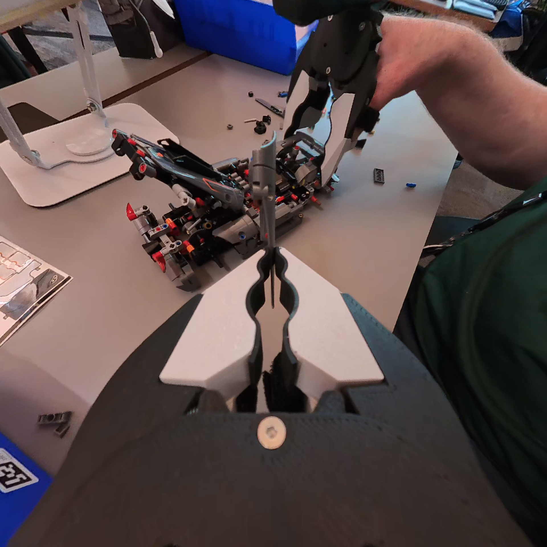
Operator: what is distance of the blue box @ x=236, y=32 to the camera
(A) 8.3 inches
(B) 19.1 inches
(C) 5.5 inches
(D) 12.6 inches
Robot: (B)
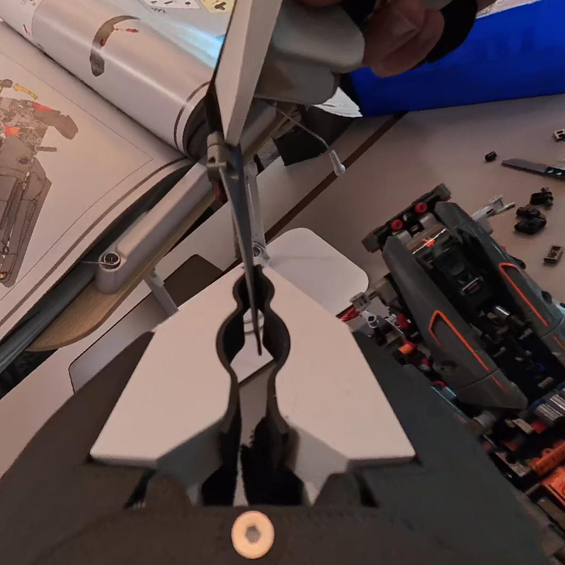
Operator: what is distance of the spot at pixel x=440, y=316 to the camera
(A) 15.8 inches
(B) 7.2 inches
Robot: (B)
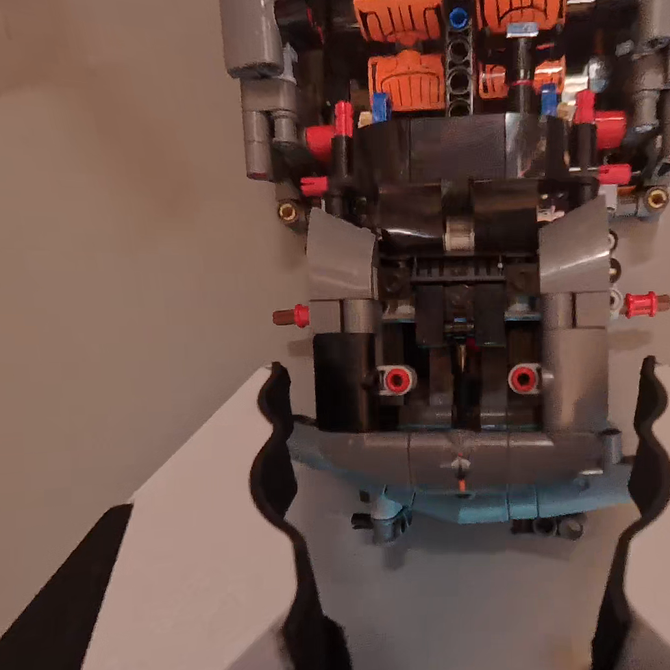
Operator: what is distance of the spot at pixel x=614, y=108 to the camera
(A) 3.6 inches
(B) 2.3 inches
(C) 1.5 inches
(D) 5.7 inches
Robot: (D)
